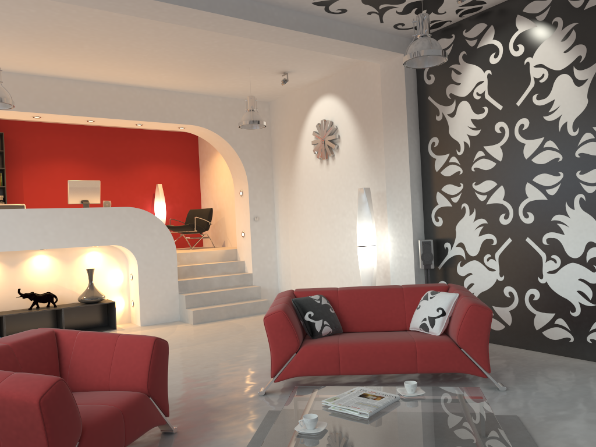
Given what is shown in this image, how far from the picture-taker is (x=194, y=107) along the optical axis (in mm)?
8085

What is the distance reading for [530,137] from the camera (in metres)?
5.02

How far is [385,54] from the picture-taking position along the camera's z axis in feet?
19.8

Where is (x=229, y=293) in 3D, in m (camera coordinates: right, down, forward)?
(-1.07, 1.08, 8.04)

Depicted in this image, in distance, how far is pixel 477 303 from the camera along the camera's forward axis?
400cm

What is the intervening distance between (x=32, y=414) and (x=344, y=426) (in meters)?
1.48

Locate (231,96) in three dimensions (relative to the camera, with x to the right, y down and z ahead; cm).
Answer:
(-108, -206, 837)

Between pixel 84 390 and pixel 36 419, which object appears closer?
pixel 36 419

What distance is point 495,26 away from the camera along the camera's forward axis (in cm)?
529

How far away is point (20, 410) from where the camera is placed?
2.33 m

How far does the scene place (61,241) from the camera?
6924 millimetres

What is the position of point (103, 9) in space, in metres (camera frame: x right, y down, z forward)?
(-1.69, -1.86, 4.48)

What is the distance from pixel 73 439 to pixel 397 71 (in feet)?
17.0

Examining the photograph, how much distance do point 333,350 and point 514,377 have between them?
156 cm

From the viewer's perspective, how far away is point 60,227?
6.92 m

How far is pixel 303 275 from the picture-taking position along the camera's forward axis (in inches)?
325

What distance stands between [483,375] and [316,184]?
4.45 metres

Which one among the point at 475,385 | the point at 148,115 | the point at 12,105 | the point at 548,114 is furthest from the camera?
the point at 148,115

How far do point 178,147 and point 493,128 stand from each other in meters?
7.37

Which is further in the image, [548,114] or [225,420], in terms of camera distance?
[548,114]

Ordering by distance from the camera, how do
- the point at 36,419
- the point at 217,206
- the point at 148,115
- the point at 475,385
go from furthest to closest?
1. the point at 217,206
2. the point at 148,115
3. the point at 475,385
4. the point at 36,419

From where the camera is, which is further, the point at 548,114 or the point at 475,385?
the point at 548,114

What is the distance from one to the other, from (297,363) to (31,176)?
7.52 meters
